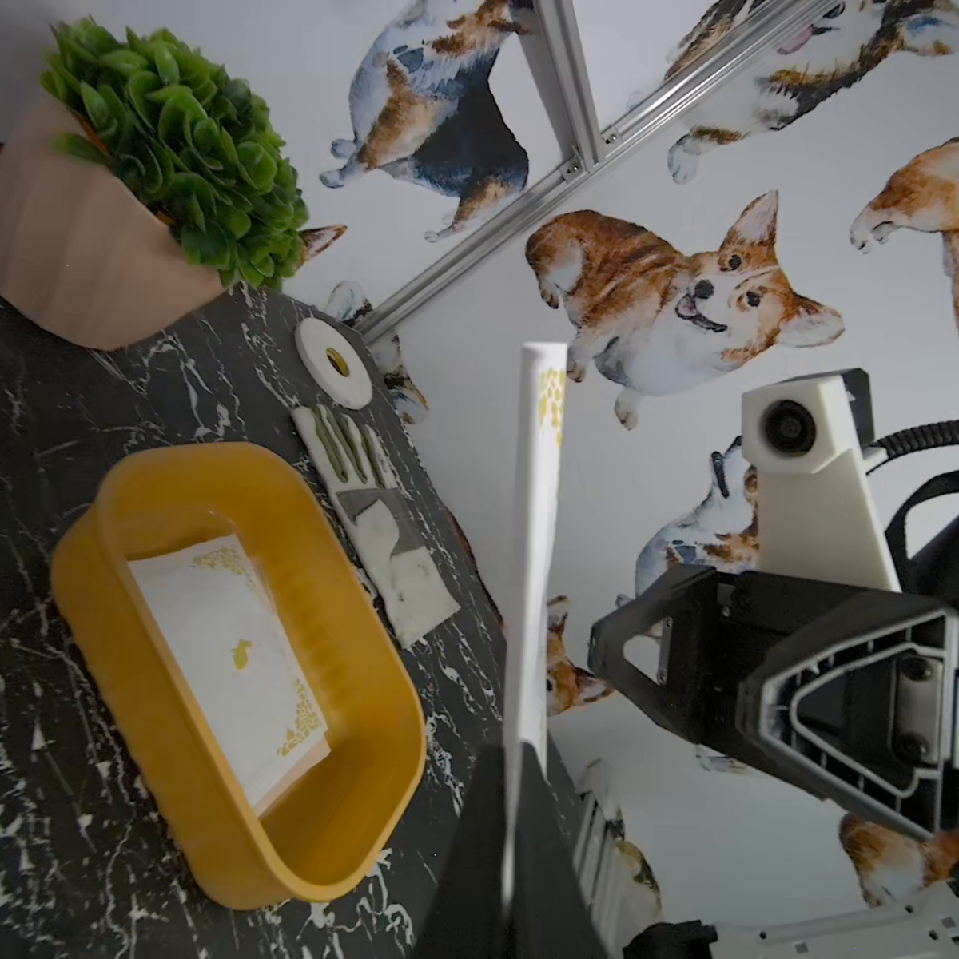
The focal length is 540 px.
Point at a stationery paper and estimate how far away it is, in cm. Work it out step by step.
Pixel: (208, 601)
Edge pixels: (183, 549), (297, 776)
Size in the image = sqrt((297 - 183)^2 + (776 - 549)^2) = 254 px
Real size ≈ 14.8 cm
Depth = focal length * real size / size in the image = 540 * 14.8 / 254 = 31.5 cm
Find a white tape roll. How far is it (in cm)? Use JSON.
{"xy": [331, 357], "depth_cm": 67.0}
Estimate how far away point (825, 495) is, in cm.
19.4
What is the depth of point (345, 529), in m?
0.518
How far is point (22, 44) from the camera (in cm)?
35.4
